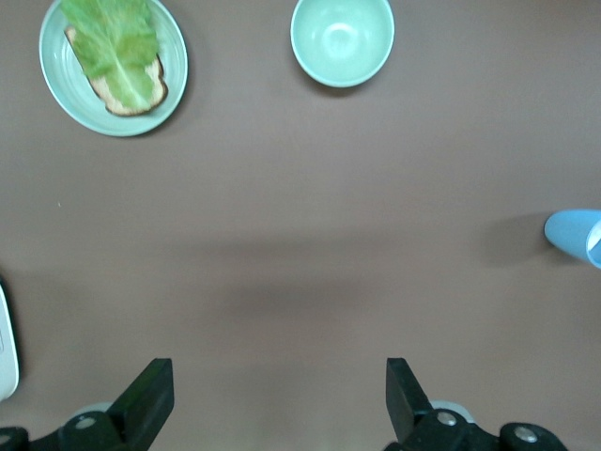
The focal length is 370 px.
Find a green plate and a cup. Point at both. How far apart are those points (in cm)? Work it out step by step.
Green plate: pixel (69, 86), depth ≈ 51.6 cm
Cup: pixel (573, 230), depth ≈ 51.9 cm
Gap across the image ≈ 75.1 cm
Depth gap = 51.9 - 51.6 = 0.3 cm
Total distance = √(gap across the image² + depth gap²) = √(75.1² + 0.3²) = 75.1 cm
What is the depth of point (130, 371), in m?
0.618
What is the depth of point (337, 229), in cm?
57.7
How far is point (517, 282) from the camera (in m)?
0.603
